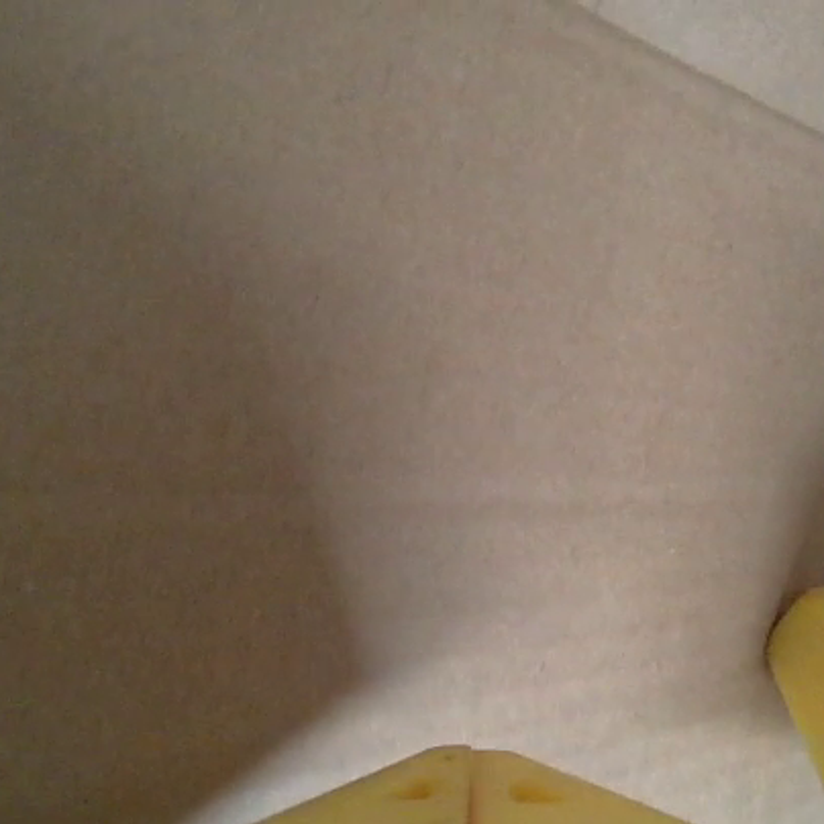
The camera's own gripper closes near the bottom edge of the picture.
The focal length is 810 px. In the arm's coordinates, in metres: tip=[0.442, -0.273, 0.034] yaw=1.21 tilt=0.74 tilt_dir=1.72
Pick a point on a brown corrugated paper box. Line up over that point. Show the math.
Brown corrugated paper box: at (329, 388)
Spot straight below the gripper: (372, 727)
Offset right in the picture ≈ -0.007 m
Offset up in the picture ≈ 0.046 m
Picture right, in the arm's axes = (cos(yaw), sin(yaw)) = (cos(1.21), sin(1.21)) = (0.353, 0.936)
Picture up, in the arm's axes = (-sin(yaw), cos(yaw)) = (-0.936, 0.353)
Move = offset right * picture right + offset up * picture up = -0.007 * (0.353, 0.936) + 0.046 * (-0.936, 0.353) = (-0.046, 0.010) m
Goal = tip + move = (0.442, -0.273) + (-0.046, 0.010) = (0.396, -0.263) m
Length of the move = sqrt((-0.046)^2 + 0.010^2) = 0.047 m
Lined up already (within 0.02 m)? 0.047 >= 0.02, so no
